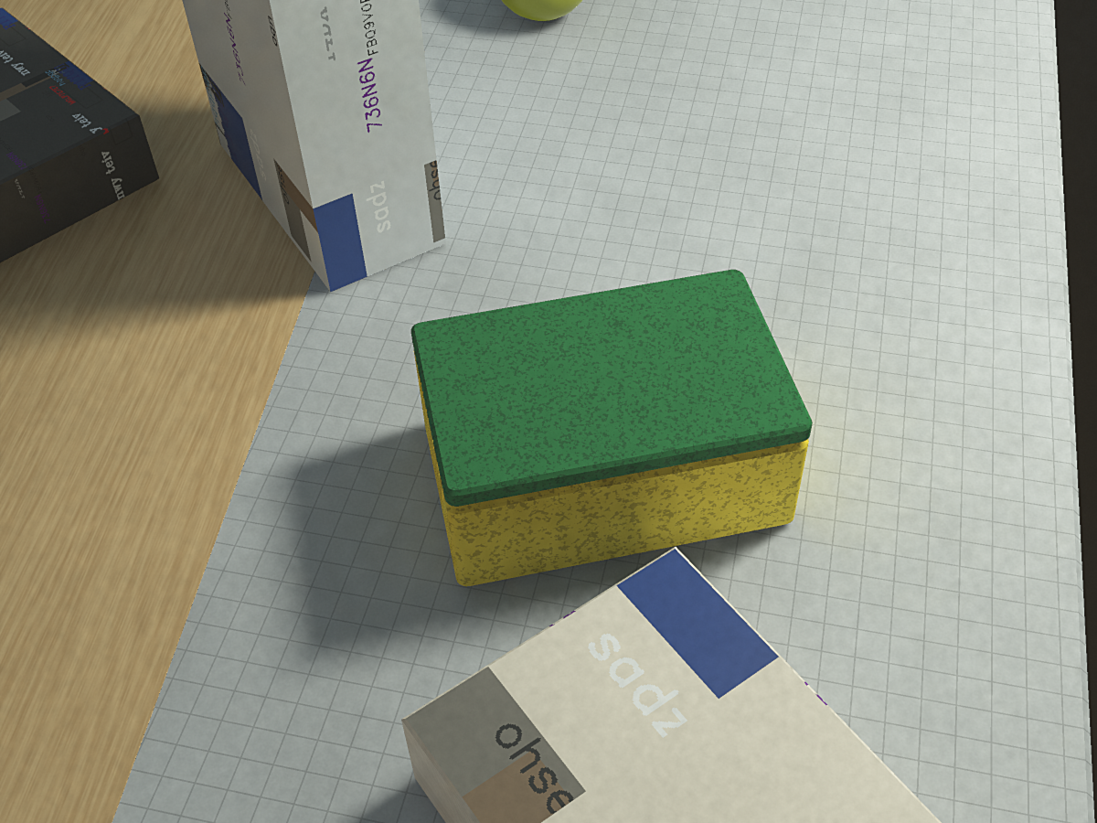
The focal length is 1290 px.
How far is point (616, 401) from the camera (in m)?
0.319
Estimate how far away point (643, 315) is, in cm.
33.8
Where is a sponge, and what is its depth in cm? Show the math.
Location: (608, 425)
Opposite edges: (432, 456), (794, 385)
Size in the image = √((794 - 432)² + (456 - 385)²) = 369 px
Physical size ≈ 9.1 cm
Depth = focal length · physical size / size in the image = 1290 · 9.1 / 369 = 31.8 cm
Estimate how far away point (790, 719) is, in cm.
27.3
